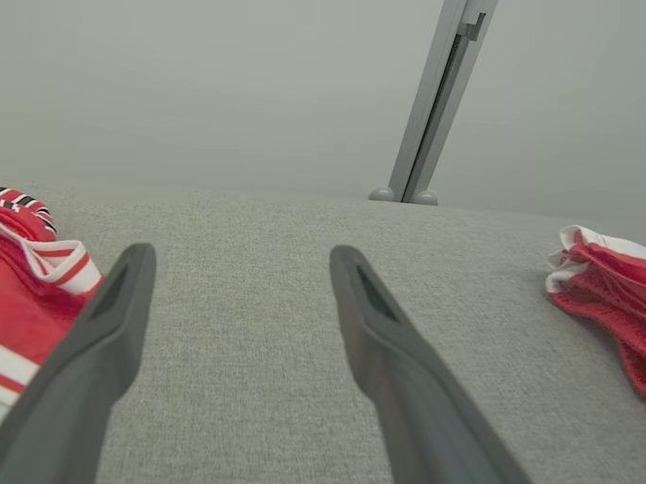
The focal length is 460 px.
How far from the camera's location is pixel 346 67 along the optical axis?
2.057 feet

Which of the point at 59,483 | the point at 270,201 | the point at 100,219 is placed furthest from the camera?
the point at 270,201

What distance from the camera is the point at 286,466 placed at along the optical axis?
7.32 inches

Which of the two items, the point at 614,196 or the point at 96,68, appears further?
the point at 614,196

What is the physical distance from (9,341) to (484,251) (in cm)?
31.7

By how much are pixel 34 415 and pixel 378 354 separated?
0.054 metres

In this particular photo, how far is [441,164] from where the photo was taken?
2.417 feet

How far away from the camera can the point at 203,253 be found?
29.5 centimetres

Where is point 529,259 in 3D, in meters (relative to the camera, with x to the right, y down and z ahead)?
(0.152, 0.013, 0.367)

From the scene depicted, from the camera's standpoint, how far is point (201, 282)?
0.879ft

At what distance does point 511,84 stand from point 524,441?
0.578 meters

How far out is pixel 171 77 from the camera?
1.957 feet

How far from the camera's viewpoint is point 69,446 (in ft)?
0.200

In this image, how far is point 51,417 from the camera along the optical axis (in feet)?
0.201

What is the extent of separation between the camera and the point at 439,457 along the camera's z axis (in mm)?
64

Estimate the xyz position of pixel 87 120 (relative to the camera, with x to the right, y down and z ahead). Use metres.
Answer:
(-0.333, -0.173, 0.610)

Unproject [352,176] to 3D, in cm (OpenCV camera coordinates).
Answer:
(4.4, -10.0, 72.1)

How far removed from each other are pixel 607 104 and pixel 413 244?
0.531 m

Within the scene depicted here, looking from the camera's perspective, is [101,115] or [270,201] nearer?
[270,201]

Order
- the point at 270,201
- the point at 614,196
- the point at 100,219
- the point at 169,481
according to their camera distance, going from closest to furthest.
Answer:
1. the point at 169,481
2. the point at 100,219
3. the point at 270,201
4. the point at 614,196

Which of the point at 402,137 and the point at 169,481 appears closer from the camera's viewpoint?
the point at 169,481

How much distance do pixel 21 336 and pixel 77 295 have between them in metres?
0.030

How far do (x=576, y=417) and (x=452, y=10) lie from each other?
0.536 m
